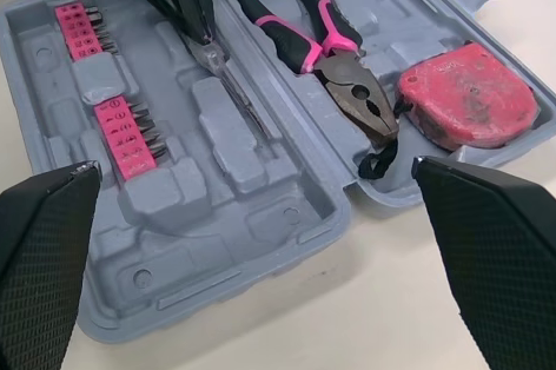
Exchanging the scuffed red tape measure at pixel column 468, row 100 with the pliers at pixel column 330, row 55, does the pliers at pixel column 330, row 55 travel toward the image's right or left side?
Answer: right
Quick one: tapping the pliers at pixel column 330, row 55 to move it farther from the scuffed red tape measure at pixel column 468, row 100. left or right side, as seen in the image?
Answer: right
